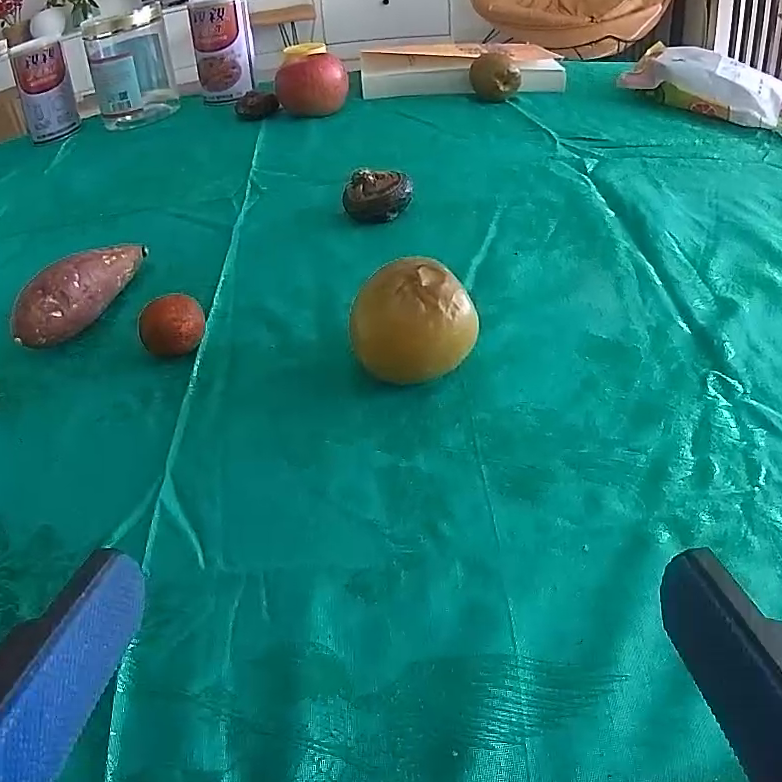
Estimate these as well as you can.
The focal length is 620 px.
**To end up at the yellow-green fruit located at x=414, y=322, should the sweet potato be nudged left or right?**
right

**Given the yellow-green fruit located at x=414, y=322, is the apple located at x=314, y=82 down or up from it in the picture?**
up

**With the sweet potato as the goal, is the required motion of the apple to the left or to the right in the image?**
left

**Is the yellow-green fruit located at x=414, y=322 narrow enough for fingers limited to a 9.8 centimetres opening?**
Yes

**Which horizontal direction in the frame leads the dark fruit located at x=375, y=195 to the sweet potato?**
left

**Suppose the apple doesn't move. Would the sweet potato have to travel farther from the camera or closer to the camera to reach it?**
farther

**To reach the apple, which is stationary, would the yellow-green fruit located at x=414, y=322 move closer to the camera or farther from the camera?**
farther

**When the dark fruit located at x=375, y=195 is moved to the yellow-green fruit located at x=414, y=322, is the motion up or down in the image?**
down

